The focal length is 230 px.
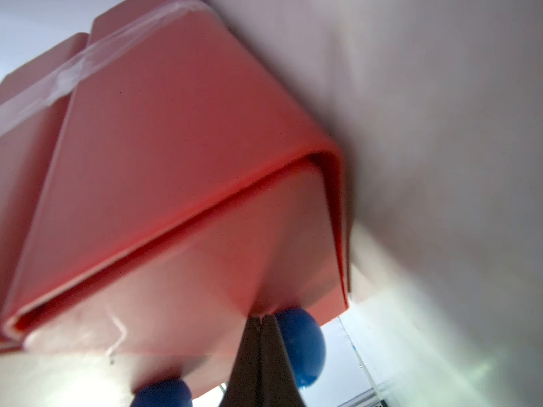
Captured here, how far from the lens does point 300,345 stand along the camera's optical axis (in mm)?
92

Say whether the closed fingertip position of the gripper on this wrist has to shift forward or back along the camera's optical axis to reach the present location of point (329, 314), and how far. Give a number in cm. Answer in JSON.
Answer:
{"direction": "forward", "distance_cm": 3.9}

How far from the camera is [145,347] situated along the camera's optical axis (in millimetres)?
77

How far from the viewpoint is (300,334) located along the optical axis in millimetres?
95

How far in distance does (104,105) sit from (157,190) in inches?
1.77

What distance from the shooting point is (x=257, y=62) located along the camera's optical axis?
66 mm

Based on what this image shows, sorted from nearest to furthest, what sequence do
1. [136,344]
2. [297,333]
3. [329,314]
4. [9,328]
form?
[9,328] < [136,344] < [297,333] < [329,314]

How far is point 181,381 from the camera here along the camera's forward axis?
10.7cm

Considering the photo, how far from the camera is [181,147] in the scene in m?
0.06

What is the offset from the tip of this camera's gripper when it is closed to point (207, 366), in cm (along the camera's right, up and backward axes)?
(-2.6, -2.5, -1.5)

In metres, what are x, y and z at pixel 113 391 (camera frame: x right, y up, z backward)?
(-0.065, -0.072, -0.091)

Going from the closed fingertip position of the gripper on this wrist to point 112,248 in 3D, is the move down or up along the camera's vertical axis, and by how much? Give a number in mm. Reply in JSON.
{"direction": "up", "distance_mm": 39}

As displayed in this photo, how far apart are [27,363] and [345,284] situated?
0.12 metres

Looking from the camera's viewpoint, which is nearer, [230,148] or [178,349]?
[230,148]

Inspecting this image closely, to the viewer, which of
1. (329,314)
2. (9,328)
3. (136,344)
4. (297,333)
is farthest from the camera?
(329,314)

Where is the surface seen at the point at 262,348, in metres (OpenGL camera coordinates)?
(-0.003, -0.044, -0.075)

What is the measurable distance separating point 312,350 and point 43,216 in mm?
99

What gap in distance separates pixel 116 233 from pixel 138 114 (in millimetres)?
35

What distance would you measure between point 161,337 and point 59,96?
9.8 centimetres

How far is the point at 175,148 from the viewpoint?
57 millimetres

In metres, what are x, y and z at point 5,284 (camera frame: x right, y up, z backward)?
(-0.073, -0.021, -0.058)

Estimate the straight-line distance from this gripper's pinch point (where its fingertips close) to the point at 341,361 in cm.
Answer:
80.6

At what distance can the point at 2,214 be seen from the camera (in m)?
0.06

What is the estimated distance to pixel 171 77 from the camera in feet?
0.23

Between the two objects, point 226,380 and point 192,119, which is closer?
point 192,119

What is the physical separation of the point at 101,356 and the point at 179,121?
2.91 inches

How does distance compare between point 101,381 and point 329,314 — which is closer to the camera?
point 101,381
